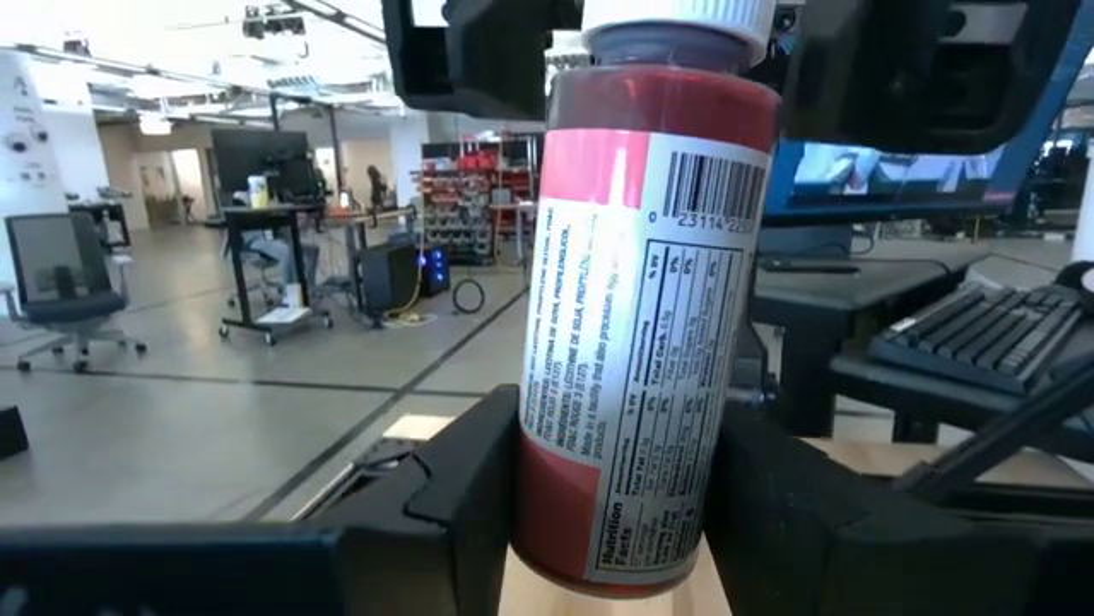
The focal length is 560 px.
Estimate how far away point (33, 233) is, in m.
3.504
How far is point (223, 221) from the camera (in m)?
3.621
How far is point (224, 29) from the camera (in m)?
5.189
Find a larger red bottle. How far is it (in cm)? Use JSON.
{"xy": [662, 122], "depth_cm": 7.0}
